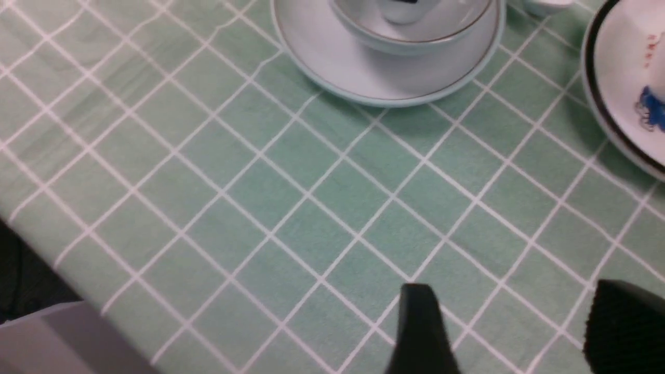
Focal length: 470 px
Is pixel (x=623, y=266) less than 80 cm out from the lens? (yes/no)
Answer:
Yes
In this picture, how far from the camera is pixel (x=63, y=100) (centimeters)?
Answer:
35.7 cm, roughly.
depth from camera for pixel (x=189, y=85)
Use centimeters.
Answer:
Around 36.6 cm.
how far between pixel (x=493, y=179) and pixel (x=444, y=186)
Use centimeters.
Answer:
Straight line: 3.8 cm.
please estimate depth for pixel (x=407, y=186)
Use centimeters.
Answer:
It's roughly 34.8 cm from the lens.
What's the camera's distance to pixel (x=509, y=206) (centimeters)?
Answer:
Around 34.8 cm.
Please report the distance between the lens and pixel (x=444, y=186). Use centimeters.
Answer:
35.0 cm.
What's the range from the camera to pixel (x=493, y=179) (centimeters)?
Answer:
The camera is 35.4 cm from pixel (x=493, y=179).
